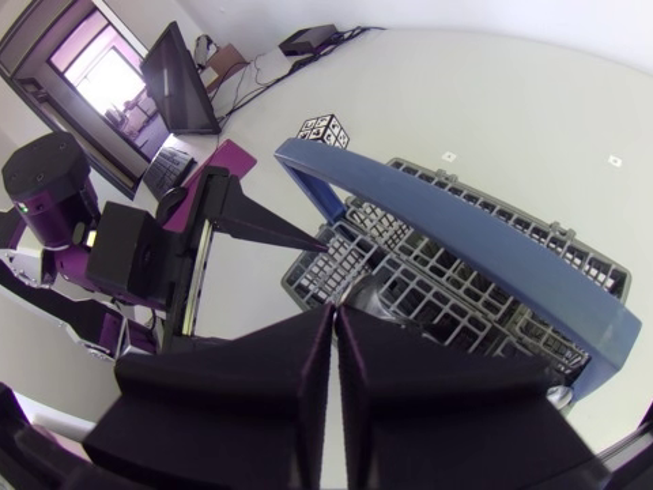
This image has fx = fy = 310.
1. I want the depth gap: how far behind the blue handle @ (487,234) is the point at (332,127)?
About 383 mm.
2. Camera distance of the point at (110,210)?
About 130 mm.
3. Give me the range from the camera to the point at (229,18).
About 1409 mm.
